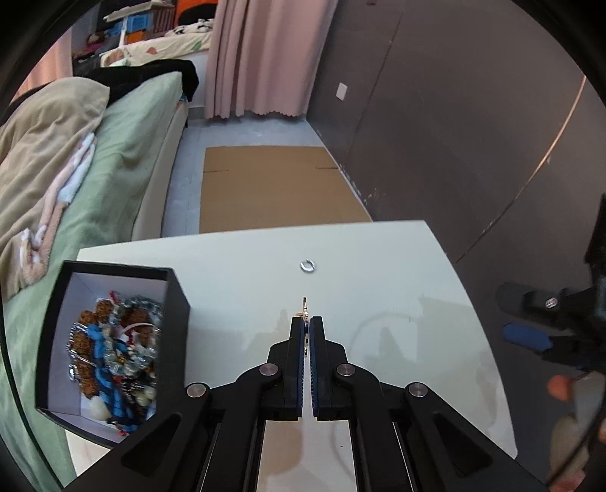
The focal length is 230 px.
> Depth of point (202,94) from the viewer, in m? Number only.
1.058
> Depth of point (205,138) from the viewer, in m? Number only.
1.108
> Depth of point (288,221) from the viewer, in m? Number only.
0.855
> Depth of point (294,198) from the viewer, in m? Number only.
0.939
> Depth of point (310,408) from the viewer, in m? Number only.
0.149
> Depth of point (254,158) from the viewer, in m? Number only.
1.057
